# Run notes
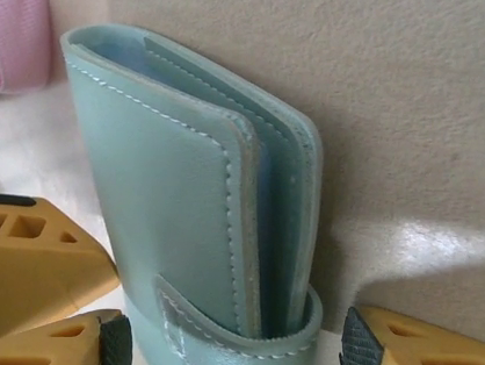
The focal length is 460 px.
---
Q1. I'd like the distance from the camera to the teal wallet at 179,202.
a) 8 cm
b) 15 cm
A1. a) 8 cm

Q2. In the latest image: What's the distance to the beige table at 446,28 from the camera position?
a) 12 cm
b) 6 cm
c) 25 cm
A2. b) 6 cm

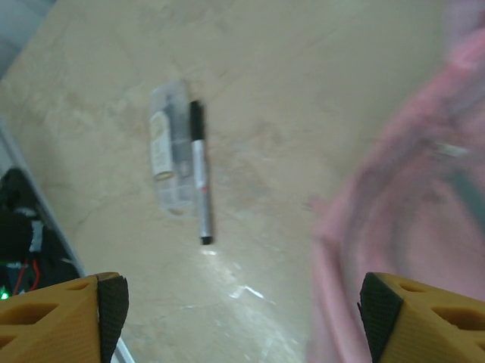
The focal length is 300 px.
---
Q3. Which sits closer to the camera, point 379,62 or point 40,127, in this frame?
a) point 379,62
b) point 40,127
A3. a) point 379,62

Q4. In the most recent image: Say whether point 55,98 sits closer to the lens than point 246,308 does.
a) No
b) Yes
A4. a) No

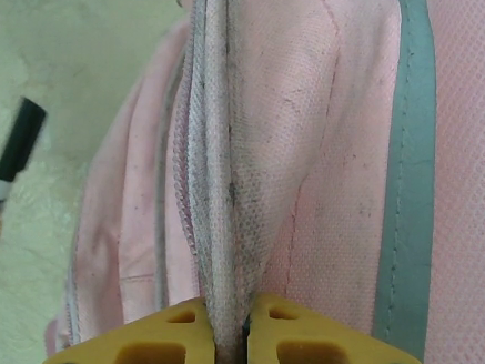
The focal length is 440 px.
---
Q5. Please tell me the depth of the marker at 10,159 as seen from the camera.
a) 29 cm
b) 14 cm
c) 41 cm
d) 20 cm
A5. d) 20 cm

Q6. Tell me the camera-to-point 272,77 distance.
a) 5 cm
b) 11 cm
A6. b) 11 cm

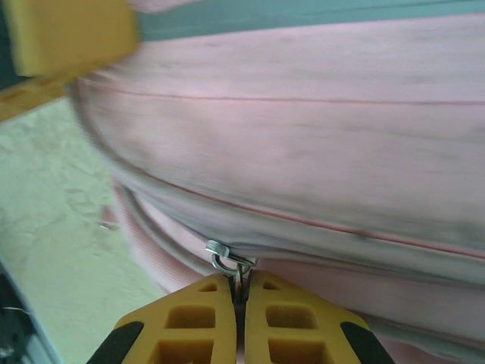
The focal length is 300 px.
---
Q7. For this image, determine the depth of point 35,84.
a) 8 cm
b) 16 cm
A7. a) 8 cm

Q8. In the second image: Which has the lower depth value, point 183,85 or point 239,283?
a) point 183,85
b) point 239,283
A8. b) point 239,283

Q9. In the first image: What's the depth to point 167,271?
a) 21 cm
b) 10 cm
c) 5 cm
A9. b) 10 cm

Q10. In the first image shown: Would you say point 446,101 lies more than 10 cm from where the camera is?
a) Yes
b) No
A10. b) No

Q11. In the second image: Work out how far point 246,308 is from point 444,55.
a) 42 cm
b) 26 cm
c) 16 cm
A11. b) 26 cm

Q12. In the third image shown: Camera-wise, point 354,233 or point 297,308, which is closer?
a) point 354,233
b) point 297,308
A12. b) point 297,308

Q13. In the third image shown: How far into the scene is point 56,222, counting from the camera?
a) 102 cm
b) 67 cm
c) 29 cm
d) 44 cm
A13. c) 29 cm

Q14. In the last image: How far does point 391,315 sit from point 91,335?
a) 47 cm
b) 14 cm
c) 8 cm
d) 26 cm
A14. d) 26 cm

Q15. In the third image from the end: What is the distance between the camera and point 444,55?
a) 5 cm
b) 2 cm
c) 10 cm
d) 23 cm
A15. d) 23 cm

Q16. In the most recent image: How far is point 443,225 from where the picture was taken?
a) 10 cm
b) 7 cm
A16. b) 7 cm

